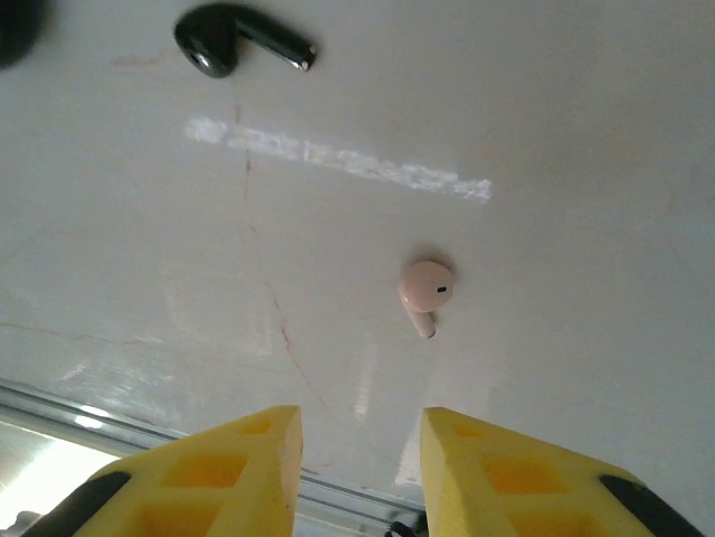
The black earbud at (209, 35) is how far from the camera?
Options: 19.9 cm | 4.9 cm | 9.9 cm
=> 9.9 cm
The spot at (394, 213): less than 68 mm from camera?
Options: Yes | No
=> No
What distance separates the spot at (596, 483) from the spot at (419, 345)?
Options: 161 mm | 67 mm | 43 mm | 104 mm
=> 104 mm
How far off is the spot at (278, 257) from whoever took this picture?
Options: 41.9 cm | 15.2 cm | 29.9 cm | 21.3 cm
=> 15.2 cm
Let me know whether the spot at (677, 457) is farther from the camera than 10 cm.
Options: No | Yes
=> Yes
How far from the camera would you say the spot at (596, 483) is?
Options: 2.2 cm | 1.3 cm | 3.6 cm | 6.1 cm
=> 6.1 cm
